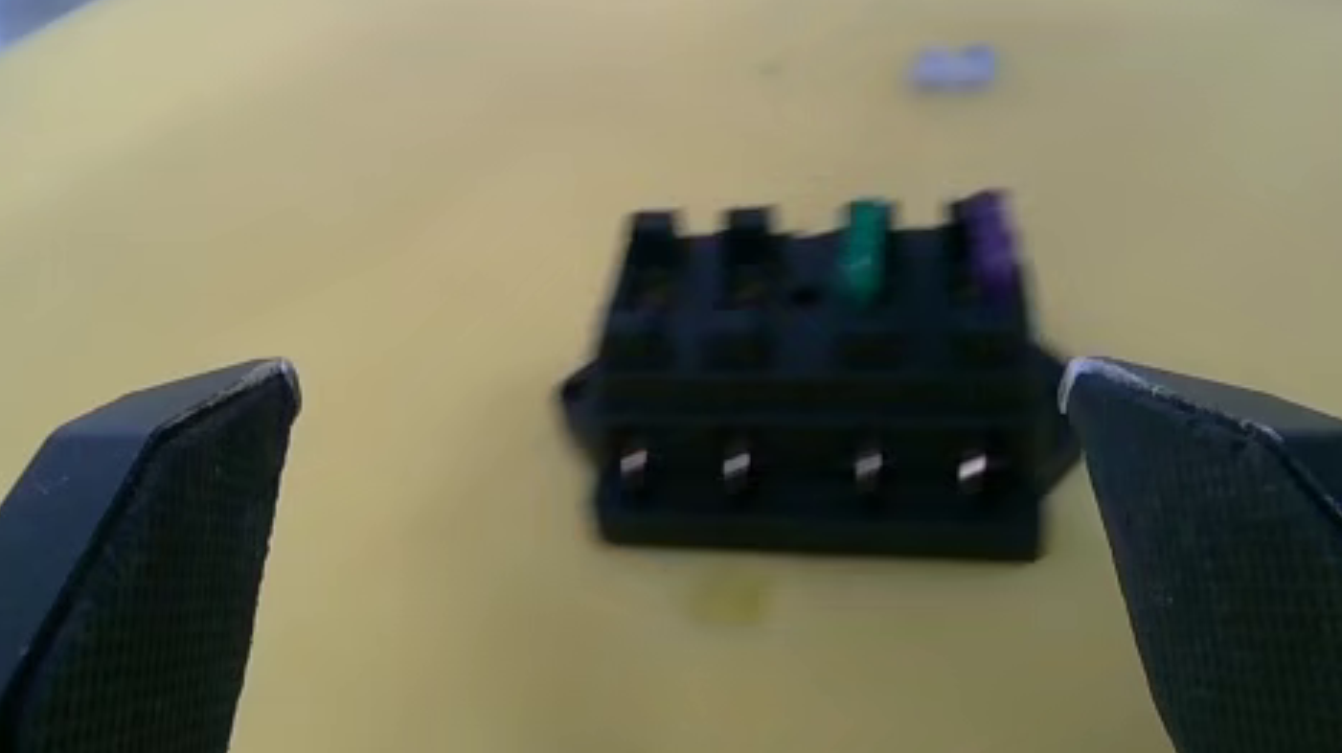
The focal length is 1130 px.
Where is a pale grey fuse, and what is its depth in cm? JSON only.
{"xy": [955, 64], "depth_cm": 25.7}
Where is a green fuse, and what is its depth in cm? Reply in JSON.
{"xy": [866, 242], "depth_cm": 16.5}
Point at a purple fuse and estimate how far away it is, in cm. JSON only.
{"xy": [978, 231], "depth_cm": 16.5}
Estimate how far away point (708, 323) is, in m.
0.17
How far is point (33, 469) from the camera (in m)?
0.07
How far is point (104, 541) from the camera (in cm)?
6.6
